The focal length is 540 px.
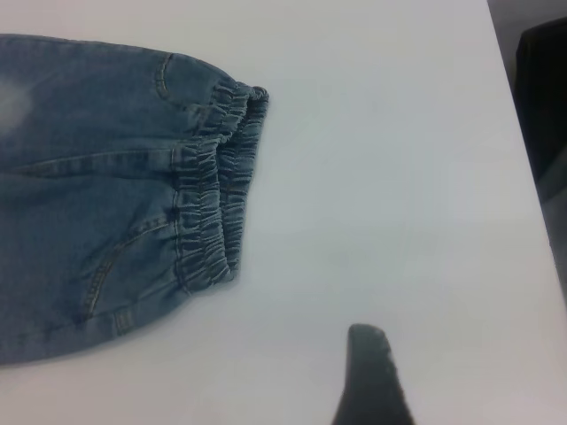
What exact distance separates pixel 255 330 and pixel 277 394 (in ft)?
0.174

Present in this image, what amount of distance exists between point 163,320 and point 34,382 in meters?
0.110

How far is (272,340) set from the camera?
1.415 feet

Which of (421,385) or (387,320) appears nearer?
(421,385)

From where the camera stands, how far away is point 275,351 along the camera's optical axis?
0.427 meters

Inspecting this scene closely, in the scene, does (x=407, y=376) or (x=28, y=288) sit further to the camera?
(x=28, y=288)

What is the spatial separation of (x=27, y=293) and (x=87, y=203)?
3.76 inches

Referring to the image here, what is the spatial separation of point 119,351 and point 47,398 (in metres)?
0.063

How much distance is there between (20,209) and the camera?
20.34 inches

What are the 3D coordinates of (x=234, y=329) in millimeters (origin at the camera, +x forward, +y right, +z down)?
(439, -36, 92)

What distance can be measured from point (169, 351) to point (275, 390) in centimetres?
9.3

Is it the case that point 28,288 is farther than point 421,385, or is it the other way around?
point 28,288

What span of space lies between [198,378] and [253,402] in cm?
4.8

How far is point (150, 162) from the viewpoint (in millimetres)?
517

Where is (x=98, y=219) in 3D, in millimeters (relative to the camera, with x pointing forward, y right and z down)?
(501, -166, 2)

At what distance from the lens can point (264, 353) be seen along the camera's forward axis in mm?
427

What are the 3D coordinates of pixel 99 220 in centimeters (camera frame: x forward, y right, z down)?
(50.0, -16.5, 0.4)

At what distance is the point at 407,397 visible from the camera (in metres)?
0.092

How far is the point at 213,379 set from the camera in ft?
1.382

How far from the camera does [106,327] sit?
1.475 feet

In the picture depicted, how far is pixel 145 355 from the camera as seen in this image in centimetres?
43.7
